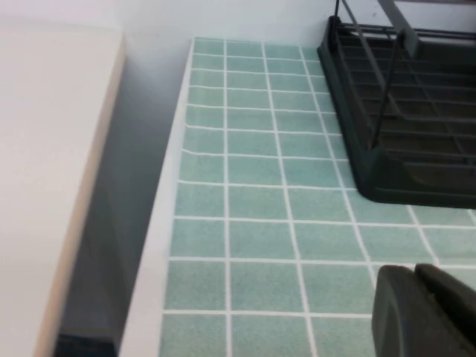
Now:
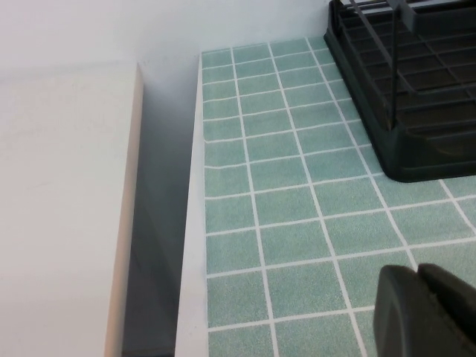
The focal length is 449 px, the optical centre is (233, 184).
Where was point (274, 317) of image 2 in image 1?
[232, 309]
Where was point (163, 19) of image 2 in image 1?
out of view
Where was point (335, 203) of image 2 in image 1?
[306, 209]
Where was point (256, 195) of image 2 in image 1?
[230, 187]
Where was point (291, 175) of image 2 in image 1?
[267, 174]
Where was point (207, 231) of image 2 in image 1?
[176, 214]
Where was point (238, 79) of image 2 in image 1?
[227, 71]
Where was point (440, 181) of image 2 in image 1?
[408, 207]
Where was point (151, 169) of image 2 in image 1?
[119, 146]
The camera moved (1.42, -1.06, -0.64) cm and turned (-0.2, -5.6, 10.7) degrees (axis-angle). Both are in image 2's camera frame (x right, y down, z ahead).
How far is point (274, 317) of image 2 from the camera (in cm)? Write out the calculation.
In image 1: (232, 309)
Lens distortion: small
Corrected for the turn = (232, 309) rotated by (0.2, 5.6, -10.7) degrees = (299, 302)
Disparity in x = 299 - 274 = 25 px
Pixels from centre = 299 - 233 = 66 px
Depth = (focal length * move right - pixels from centre * move ahead) / disparity = (449 * 1.42 - 66 * (-0.64)) / 25 = (637.58 - (-42.24)) / 25 = 679.82 / 25 = 27.2 cm
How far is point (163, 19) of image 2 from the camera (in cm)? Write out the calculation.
In image 1: out of view, so can't triangulate
Depth by eye ~ 57.7 cm
